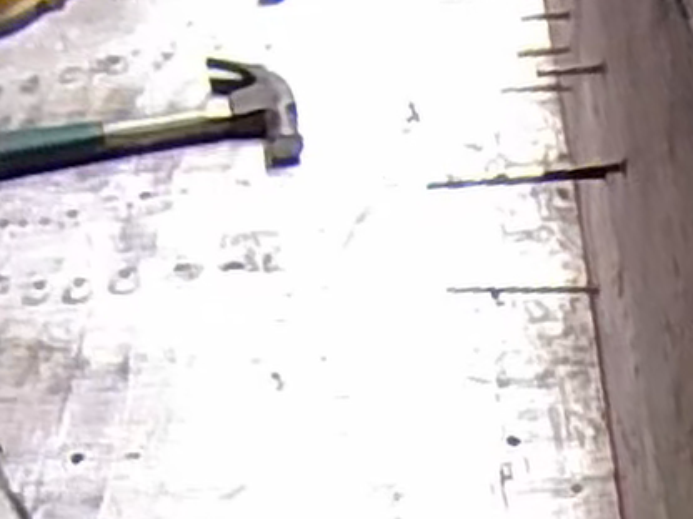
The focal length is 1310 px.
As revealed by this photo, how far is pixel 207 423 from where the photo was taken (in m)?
0.82

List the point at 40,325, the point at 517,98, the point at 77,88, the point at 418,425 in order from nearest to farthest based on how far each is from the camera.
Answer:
the point at 418,425, the point at 40,325, the point at 517,98, the point at 77,88

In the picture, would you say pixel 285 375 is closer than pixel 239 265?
Yes

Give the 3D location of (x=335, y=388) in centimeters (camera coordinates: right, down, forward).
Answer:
(-0.7, 8.3, 83.7)

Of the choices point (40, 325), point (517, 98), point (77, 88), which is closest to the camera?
point (40, 325)

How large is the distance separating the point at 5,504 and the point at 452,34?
0.51 metres

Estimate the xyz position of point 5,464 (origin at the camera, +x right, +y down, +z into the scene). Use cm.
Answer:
(-20.8, 12.6, 80.1)

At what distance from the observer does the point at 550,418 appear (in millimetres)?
799

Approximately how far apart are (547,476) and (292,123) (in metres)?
0.39

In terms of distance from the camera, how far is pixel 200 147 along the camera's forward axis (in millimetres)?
1032

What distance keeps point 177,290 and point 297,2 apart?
0.38 meters

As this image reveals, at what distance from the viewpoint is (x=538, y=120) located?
99.4 cm

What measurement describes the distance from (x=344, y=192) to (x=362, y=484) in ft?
0.94

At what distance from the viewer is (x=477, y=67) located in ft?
3.35

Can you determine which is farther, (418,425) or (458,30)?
(458,30)

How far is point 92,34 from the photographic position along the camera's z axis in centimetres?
118.4

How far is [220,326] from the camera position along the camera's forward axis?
87.8cm

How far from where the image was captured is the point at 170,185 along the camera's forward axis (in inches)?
39.60

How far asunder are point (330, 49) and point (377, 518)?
511 millimetres

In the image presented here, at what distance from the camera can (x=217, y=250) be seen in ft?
3.10

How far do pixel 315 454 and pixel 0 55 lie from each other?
554mm

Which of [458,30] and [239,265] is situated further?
[458,30]

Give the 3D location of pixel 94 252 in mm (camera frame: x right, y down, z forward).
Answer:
(-184, -5, 959)
